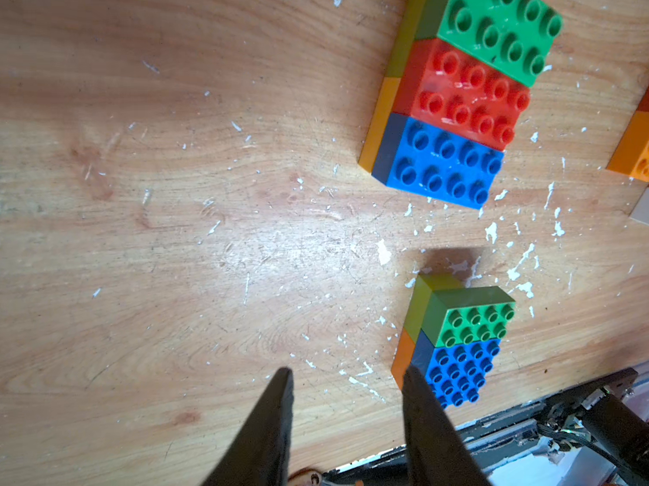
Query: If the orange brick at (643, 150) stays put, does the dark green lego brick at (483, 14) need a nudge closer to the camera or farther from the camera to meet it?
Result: Farther
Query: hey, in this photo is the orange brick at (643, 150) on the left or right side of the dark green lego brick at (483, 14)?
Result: Right
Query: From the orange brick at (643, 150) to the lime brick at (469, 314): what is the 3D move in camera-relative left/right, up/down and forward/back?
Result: Left: 154 mm, down: 114 mm and back: 32 mm
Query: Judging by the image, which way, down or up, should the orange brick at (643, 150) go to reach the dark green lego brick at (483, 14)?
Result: Up
